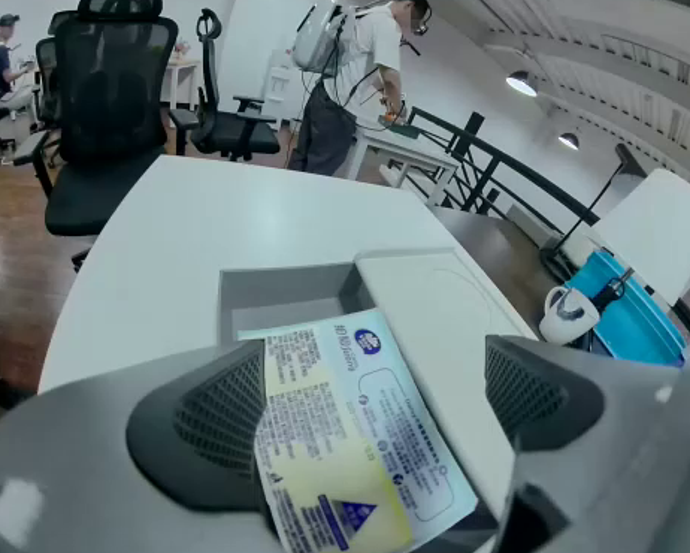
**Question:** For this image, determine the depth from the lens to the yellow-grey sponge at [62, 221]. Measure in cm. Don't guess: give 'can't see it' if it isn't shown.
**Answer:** can't see it

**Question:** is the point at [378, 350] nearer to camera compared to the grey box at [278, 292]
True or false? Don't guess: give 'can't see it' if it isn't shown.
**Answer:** true

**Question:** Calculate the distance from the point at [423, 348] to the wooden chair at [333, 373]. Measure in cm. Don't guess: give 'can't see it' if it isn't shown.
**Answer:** can't see it

